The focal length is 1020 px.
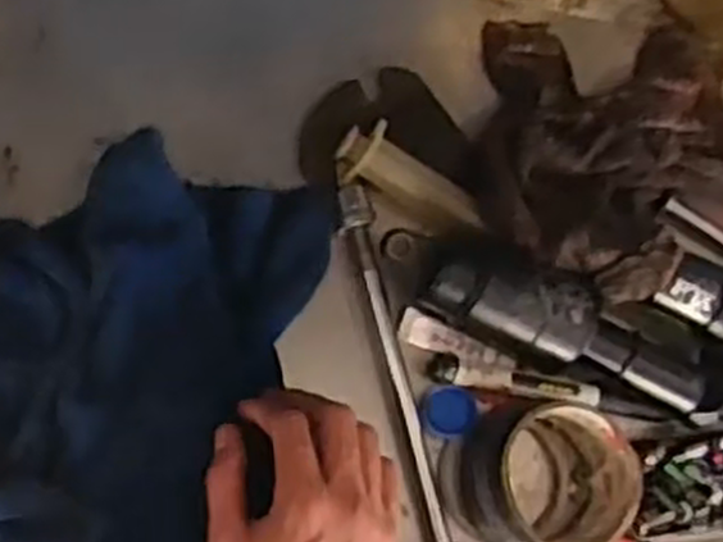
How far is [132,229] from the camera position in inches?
22.39

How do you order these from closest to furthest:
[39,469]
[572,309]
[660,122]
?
1. [39,469]
2. [572,309]
3. [660,122]

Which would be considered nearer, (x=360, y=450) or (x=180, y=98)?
(x=360, y=450)

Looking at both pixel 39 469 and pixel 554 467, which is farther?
pixel 554 467

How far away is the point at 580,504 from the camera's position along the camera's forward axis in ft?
2.072

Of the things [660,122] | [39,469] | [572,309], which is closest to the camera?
[39,469]

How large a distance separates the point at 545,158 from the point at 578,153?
0.020m

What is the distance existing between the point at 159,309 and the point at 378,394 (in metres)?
0.145

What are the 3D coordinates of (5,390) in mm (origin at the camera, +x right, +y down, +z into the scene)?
(-199, 66, 548)

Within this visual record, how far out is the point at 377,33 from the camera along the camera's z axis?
667mm

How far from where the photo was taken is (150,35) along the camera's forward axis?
623mm

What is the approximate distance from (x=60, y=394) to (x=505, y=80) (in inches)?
12.83

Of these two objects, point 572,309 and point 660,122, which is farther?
point 660,122

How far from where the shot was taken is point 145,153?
58.9 centimetres

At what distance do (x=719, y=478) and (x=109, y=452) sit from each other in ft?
1.167

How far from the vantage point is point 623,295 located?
0.624 m

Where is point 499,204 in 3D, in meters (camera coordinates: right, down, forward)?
(0.076, -0.037, 0.627)

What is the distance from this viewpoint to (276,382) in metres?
0.605

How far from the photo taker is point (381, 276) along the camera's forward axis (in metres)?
0.625

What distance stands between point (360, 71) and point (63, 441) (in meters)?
0.290

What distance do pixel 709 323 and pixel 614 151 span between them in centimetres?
11.3

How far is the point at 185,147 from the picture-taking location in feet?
2.039

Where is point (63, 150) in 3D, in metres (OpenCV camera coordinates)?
(-0.180, -0.073, 0.605)
